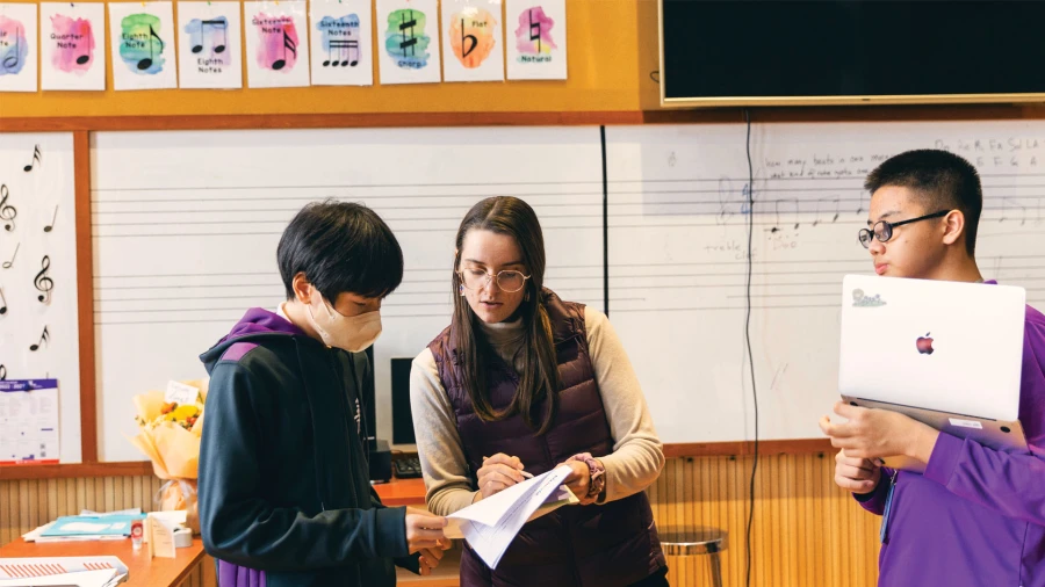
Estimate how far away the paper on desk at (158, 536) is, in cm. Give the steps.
Opposite edges: (152, 514), (161, 557)
Actual span ≈ 11.3 cm
Apparent span = √((161 - 152)² + (557 - 514)²) = 44 px
Focal length ≈ 870 px
Depth = focal length × actual span / apparent span = 870 × 11.3 / 44 = 223.4 cm
